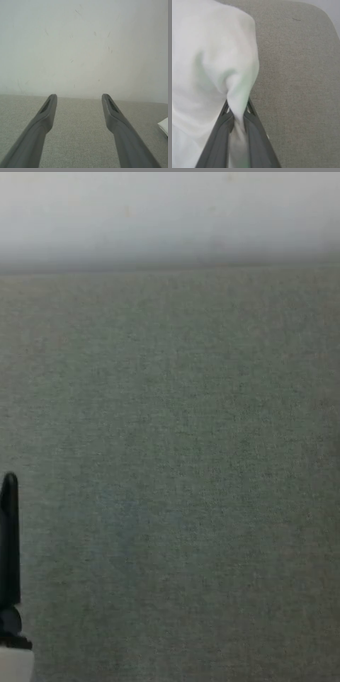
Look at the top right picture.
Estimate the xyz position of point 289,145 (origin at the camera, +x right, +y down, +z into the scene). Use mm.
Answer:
(49, 91, 177)

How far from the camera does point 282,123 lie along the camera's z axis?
0.186m

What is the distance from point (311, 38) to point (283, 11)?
0.098 m

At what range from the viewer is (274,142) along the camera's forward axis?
0.567 ft

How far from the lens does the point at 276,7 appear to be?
11.50 inches

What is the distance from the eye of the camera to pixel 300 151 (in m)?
0.179

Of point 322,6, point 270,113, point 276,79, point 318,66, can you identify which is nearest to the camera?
point 270,113

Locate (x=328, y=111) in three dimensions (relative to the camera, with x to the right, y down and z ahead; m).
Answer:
(0.123, 0.047, 0.214)

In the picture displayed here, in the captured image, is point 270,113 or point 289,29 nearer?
point 270,113

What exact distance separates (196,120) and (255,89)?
11.1 centimetres

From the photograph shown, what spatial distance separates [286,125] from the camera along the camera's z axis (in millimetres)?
186

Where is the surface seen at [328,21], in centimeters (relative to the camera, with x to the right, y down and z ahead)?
(18.7, -16.4, 31.8)

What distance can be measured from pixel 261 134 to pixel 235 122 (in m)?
0.021

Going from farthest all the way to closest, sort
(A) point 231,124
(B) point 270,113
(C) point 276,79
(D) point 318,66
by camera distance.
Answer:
(D) point 318,66
(C) point 276,79
(B) point 270,113
(A) point 231,124

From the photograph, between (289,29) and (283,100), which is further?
(289,29)

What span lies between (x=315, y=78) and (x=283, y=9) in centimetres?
19.0

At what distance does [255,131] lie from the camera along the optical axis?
0.068 metres

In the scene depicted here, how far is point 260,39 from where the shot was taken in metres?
0.234

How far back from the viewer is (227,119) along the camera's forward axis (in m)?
0.072

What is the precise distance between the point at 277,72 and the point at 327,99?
0.101 m

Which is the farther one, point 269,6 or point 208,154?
point 269,6

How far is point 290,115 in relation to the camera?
193mm

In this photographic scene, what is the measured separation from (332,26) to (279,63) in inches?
8.05
